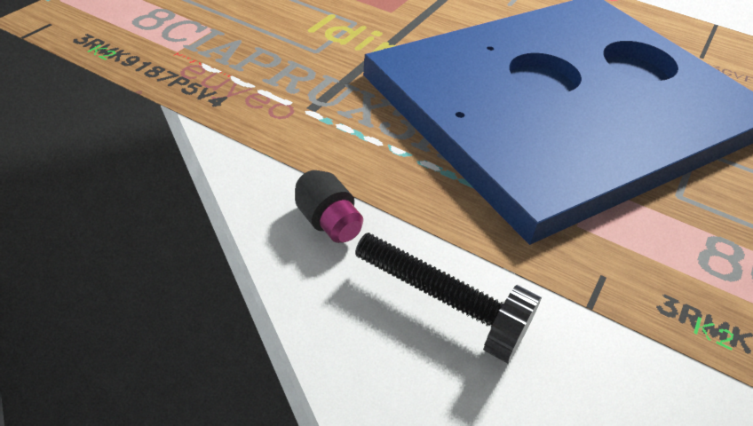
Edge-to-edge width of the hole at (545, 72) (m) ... 0.042m
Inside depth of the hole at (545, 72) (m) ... 0.009m
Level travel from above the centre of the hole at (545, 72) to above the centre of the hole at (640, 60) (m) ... 0.066m
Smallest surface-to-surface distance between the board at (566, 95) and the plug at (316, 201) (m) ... 0.064m
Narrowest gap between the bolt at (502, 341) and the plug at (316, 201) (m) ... 0.009m
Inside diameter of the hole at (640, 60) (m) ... 0.045m
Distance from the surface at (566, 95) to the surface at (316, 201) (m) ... 0.165m
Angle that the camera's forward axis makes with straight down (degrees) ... 45°
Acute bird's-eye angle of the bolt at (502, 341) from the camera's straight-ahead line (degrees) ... 62°
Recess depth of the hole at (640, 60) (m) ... 0.012m
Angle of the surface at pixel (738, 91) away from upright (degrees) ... 90°
